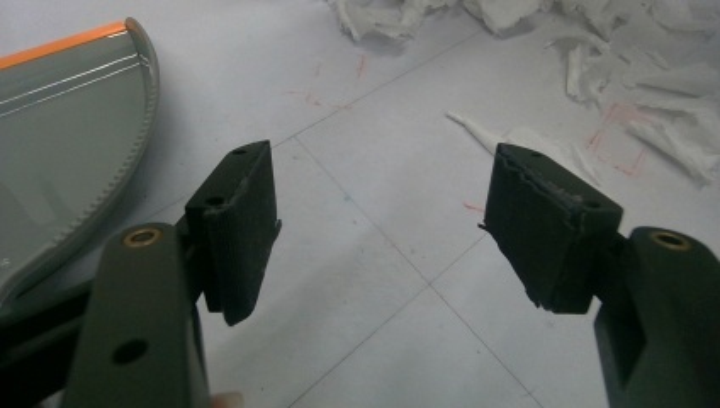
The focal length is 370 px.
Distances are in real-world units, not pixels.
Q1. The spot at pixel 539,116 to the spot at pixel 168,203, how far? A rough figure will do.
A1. 186 mm

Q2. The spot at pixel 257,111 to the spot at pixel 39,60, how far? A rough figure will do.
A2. 117 mm

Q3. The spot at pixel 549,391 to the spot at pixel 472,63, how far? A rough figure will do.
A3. 169 mm

